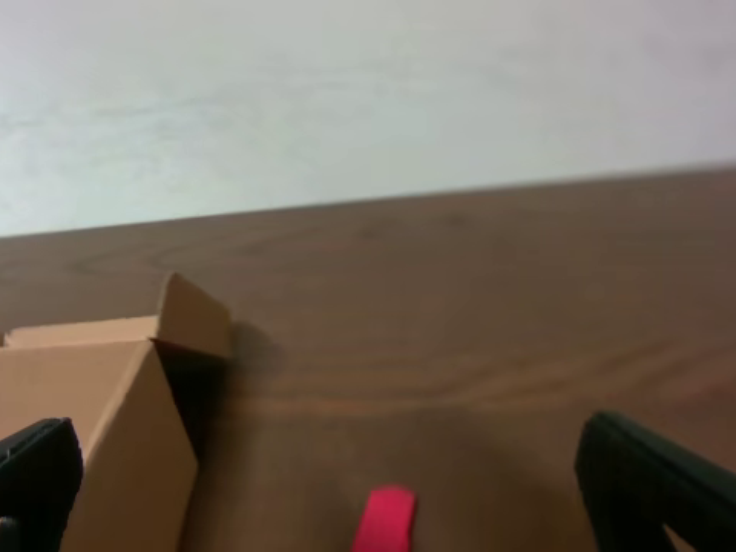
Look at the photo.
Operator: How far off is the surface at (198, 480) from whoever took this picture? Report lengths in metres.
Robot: About 0.285 metres.
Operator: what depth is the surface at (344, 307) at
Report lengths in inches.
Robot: About 16.8 inches.
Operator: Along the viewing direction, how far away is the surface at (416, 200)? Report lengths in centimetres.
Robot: About 60.2 centimetres.
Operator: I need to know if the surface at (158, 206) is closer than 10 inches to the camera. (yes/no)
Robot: No.
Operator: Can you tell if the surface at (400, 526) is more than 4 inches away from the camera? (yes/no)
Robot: Yes.
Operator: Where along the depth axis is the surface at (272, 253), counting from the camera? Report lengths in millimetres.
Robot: About 515 millimetres.
